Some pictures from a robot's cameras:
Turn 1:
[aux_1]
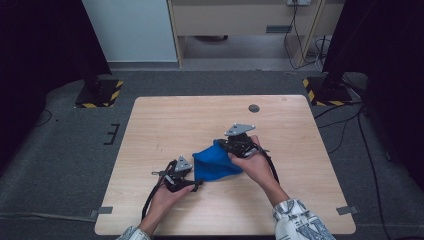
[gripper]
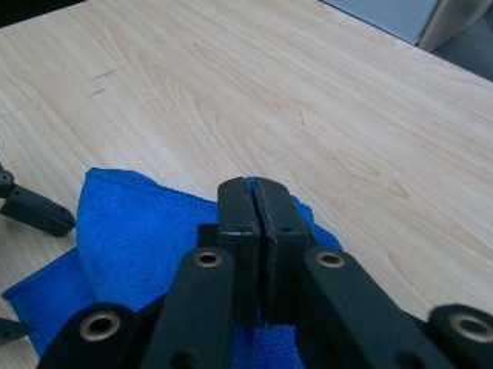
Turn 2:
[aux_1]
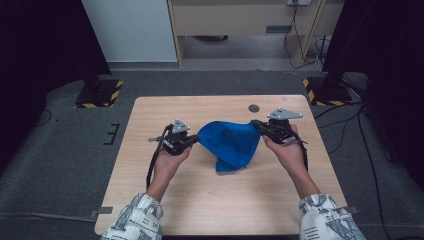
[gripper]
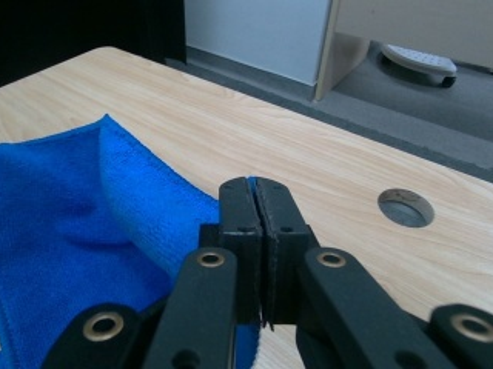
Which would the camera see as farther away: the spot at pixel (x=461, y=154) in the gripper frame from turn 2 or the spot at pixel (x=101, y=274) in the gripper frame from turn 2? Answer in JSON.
{"answer": "spot at pixel (x=461, y=154) in the gripper frame from turn 2"}

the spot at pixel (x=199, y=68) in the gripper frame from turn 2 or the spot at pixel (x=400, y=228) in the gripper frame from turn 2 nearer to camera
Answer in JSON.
{"answer": "spot at pixel (x=400, y=228) in the gripper frame from turn 2"}

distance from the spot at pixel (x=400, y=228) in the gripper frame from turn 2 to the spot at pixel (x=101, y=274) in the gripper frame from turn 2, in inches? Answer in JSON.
{"answer_in": 9.9}

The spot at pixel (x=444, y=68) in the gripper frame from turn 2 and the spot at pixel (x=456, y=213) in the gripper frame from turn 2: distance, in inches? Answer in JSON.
{"answer_in": 63.2}

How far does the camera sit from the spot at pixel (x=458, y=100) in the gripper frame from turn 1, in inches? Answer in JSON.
{"answer_in": 12.7}

